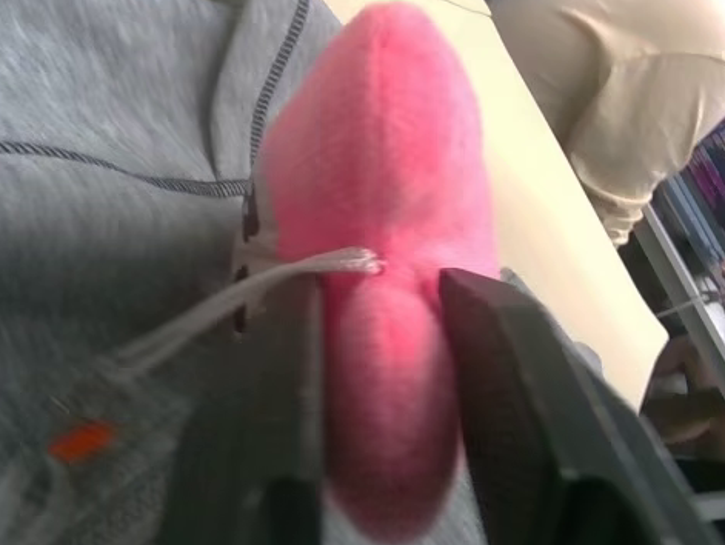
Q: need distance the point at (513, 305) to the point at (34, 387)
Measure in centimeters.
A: I'd say 9.2 centimeters.
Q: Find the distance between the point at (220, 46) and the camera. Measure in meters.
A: Around 0.183 meters.
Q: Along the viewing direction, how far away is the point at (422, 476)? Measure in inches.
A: Depth: 3.2 inches.
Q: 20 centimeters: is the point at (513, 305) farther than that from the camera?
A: No
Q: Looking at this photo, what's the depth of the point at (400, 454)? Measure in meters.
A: 0.080 meters from the camera.
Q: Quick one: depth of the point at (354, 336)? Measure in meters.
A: About 0.084 meters from the camera.
